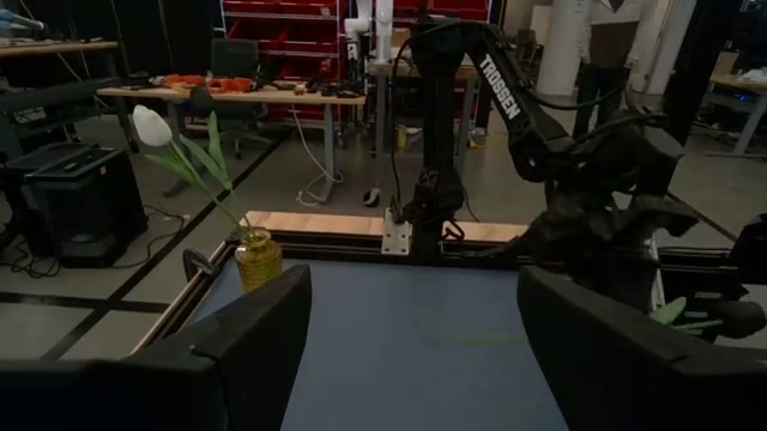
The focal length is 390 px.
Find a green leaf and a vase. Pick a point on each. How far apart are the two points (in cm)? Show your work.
Green leaf: pixel (219, 172), depth ≈ 58.1 cm
Vase: pixel (259, 252), depth ≈ 59.2 cm
Gap across the image ≈ 13.2 cm
Depth gap = 59.2 − 58.1 = 1.1 cm
Straight-line distance = √(gap across the image² + depth gap²) = √(13.2² + 1.1²) = 13.2 cm
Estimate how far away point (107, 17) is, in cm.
349.4
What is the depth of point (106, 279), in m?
2.020
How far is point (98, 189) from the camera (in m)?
2.028
